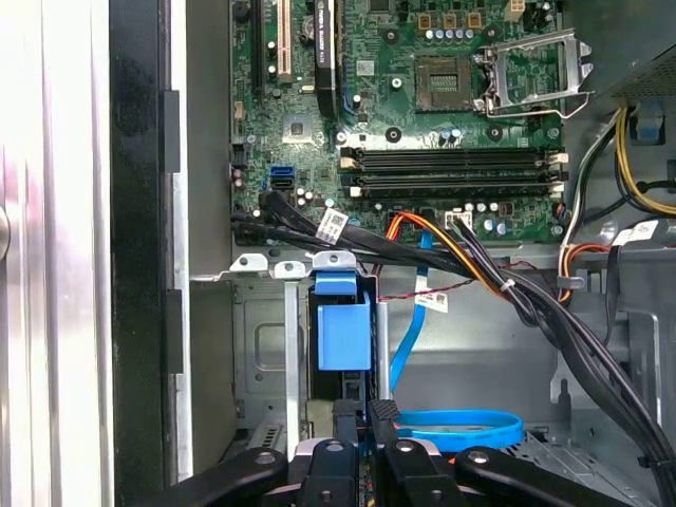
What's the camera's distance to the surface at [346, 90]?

It's roughly 31.1 centimeters from the lens.

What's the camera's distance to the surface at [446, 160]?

It's roughly 30.2 centimeters from the lens.

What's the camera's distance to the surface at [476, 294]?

It's roughly 32.7 centimeters from the lens.

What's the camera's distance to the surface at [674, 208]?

It's roughly 26.7 centimeters from the lens.

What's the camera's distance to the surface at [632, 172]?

It's roughly 31.9 centimeters from the lens.

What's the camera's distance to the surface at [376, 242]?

It's roughly 24.4 centimeters from the lens.

